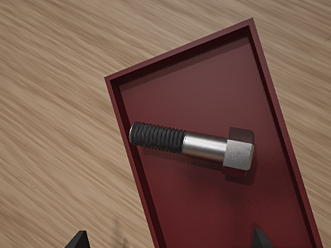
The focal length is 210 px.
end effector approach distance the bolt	1.7 centimeters
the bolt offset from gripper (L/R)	Right: 1.8 centimeters
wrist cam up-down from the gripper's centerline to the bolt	Up: 5.4 centimeters
